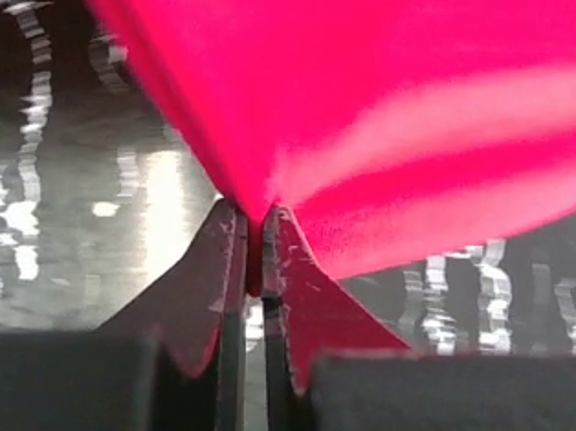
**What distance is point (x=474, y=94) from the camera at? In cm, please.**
~20.8 centimeters

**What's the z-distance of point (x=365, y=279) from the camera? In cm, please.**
~35.3 centimeters

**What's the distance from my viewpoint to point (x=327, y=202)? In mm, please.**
~167 millimeters

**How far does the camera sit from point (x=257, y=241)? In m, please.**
~0.124 meters

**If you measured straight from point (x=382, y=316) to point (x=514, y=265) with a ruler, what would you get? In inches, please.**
~4.5 inches

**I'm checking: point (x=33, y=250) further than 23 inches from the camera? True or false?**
False

